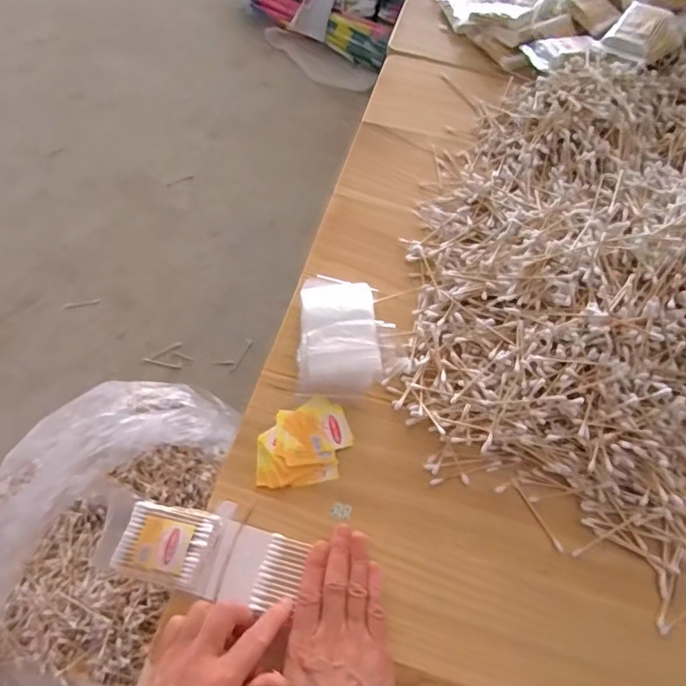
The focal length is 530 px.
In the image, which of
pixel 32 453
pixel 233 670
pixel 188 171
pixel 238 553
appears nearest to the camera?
pixel 233 670

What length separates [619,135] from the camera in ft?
1.95

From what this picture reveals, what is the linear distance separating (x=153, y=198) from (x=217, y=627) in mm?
1000

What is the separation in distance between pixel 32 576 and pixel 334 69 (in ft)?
4.46

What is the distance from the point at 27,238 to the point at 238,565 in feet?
3.42

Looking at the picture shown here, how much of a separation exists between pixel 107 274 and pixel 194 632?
903mm

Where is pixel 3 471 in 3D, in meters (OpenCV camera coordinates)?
(-0.526, 0.199, 0.824)

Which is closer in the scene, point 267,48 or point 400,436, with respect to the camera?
point 400,436

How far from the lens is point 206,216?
120.1 centimetres

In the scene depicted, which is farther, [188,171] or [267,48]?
[267,48]

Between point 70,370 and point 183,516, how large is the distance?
73.3 cm

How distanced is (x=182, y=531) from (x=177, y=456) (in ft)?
1.34

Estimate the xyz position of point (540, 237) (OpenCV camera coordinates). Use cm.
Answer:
(19.3, -10.3, 52.0)

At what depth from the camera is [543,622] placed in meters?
0.41

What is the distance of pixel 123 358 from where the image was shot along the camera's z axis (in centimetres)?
104.5

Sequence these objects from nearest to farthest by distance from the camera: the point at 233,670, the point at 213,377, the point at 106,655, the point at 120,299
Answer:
the point at 233,670
the point at 106,655
the point at 213,377
the point at 120,299

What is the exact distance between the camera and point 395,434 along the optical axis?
483 mm

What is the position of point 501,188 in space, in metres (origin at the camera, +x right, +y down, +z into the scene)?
(0.176, -0.172, 0.592)

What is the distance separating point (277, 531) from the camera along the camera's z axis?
17.32 inches

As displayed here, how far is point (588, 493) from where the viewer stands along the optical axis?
0.45 metres

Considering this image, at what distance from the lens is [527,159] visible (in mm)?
596

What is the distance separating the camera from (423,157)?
63.2 centimetres

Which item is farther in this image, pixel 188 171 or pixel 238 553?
pixel 188 171
